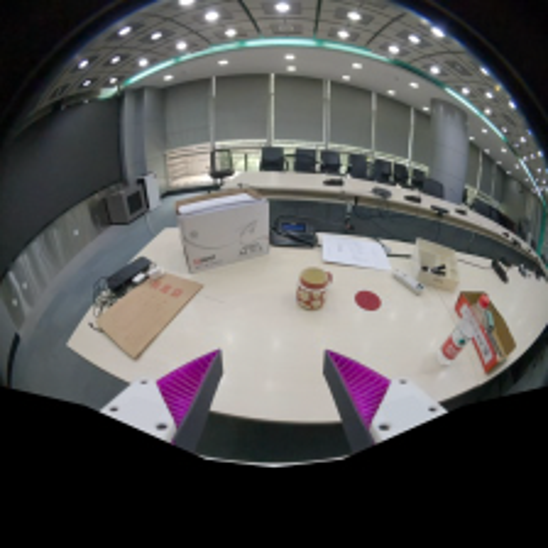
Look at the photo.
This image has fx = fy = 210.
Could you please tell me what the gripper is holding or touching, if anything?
Nothing; it's empty
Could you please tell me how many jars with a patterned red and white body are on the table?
There is one such jar on the table.
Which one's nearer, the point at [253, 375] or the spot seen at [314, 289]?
point at [253, 375]
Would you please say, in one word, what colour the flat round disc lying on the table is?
Red
